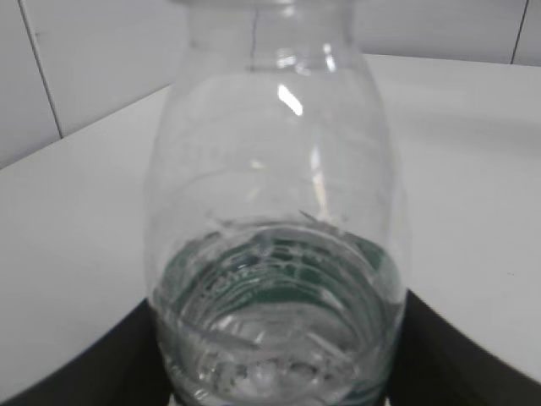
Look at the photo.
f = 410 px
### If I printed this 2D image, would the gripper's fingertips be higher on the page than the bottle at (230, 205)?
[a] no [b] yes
a

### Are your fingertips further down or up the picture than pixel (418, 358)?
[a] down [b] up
b

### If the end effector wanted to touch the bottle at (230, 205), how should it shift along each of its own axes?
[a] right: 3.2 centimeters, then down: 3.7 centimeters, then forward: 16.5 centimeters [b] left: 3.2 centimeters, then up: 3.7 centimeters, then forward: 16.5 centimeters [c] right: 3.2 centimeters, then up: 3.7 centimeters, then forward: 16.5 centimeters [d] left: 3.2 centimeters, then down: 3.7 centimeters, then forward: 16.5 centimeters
d

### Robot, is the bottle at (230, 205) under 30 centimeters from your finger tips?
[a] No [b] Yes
b

